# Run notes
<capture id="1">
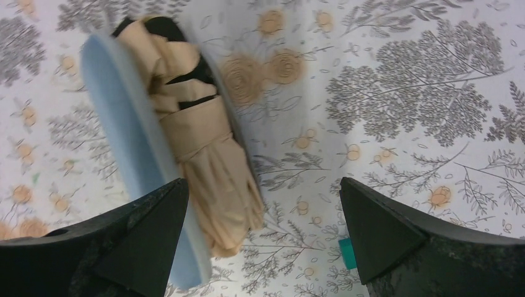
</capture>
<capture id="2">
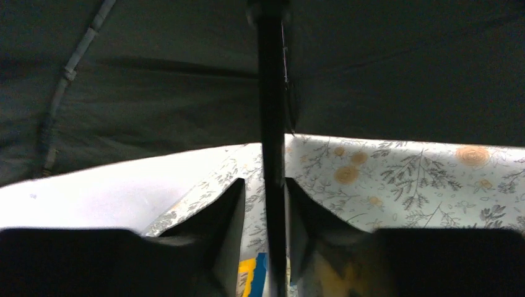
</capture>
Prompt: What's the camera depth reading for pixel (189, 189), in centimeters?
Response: around 58.4 centimetres

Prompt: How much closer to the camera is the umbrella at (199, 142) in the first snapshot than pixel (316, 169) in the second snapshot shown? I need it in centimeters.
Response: 29.0 centimetres

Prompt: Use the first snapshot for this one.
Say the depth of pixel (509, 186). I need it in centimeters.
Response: around 24.6 centimetres

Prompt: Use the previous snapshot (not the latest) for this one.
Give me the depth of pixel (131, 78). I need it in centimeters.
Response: around 15.0 centimetres

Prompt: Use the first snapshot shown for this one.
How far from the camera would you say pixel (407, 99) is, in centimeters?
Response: around 23.5 centimetres

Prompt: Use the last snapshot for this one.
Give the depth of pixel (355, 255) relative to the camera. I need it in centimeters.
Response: around 4.4 centimetres

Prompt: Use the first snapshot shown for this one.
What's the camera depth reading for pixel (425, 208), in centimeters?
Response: around 25.1 centimetres

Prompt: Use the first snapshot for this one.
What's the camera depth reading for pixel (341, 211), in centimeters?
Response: around 25.3 centimetres

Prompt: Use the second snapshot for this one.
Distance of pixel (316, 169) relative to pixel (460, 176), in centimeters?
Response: around 21.3 centimetres

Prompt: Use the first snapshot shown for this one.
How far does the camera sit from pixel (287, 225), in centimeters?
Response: around 25.7 centimetres

